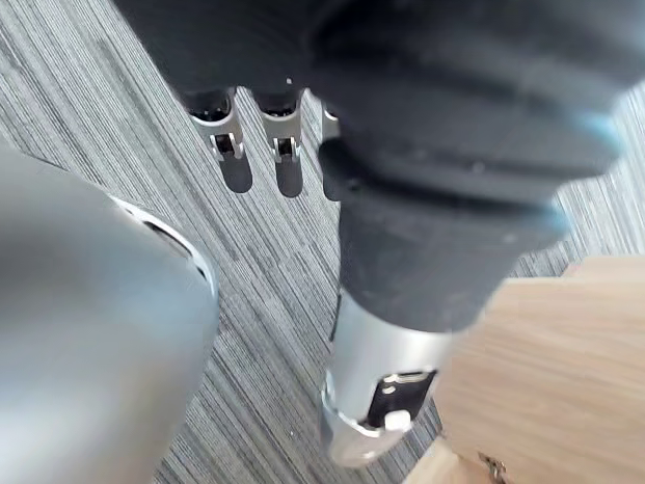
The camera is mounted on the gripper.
Seen from the camera, pixel <148, 316> lies at a depth of 16cm.
Comparing pixel <591, 414> and pixel <238, 446>, the smaller distance from the camera belongs to pixel <591, 414>.
Looking through the camera, pixel <278, 342> is about 62cm away.
Pixel <597, 334> is at a depth of 41cm.
Looking at pixel <557, 372> and pixel <451, 197>, what sits nearer the lens is pixel <451, 197>.
